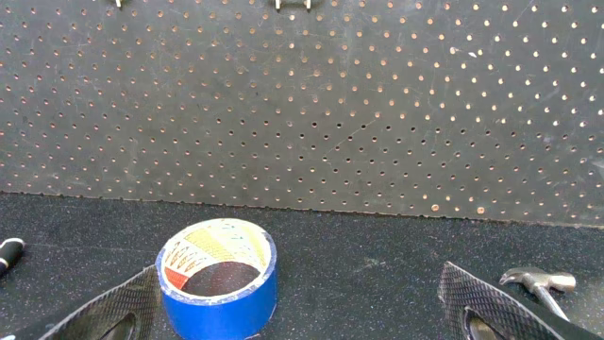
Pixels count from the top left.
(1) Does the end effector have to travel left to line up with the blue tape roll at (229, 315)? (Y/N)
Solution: Y.
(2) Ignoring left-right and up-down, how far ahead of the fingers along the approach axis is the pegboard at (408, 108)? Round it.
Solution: 23 centimeters.
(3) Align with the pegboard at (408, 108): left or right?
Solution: Right.
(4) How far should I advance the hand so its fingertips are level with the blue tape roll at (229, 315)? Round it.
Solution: 7 centimeters.
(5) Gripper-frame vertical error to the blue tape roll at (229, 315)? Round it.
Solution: 11 centimeters down.
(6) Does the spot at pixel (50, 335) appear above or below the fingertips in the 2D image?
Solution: Below.
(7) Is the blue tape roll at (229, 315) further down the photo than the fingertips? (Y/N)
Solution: Y.
